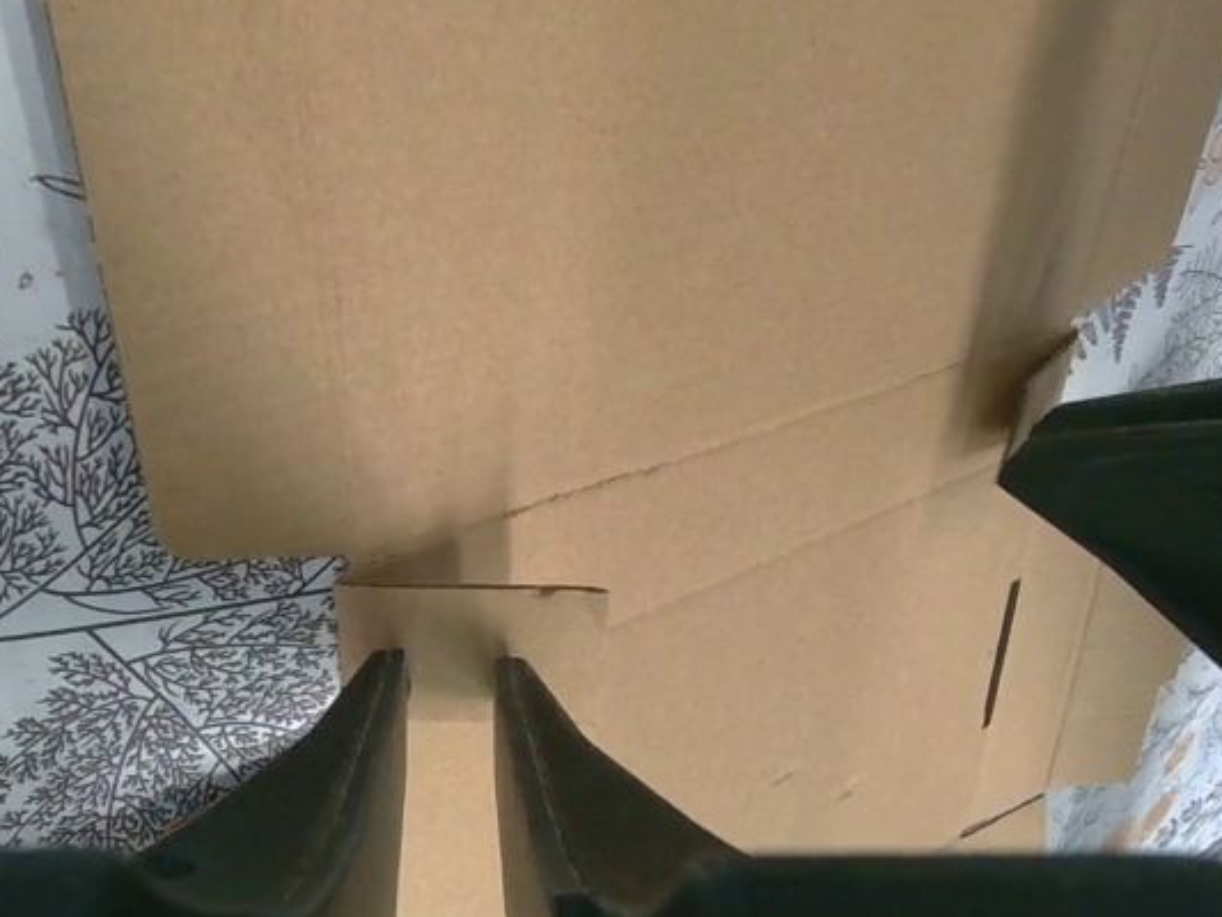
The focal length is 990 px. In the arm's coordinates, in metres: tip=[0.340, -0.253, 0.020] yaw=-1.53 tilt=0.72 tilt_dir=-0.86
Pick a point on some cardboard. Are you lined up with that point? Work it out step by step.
Cardboard: pixel (608, 271)
Spot straight below the gripper: (431, 652)
Error right in the picture ≈ 0.034 m
Error up in the picture ≈ 0.055 m
Picture right, in the arm's axes = (cos(yaw), sin(yaw)) = (cos(-1.53), sin(-1.53)) = (0.041, -0.999)
Picture up, in the arm's axes = (-sin(yaw), cos(yaw)) = (0.999, 0.041)
Move = error right × picture right + error up × picture up = 0.034 × (0.041, -0.999) + 0.055 × (0.999, 0.041) = (0.056, -0.032) m
New position = tip + move = (0.340, -0.253) + (0.056, -0.032) = (0.396, -0.285) m
Length of the move = √(0.056² + (-0.032)²) = 0.064 m
Lined up (within 0.02 m)? 0.064 ≥ 0.02, so no
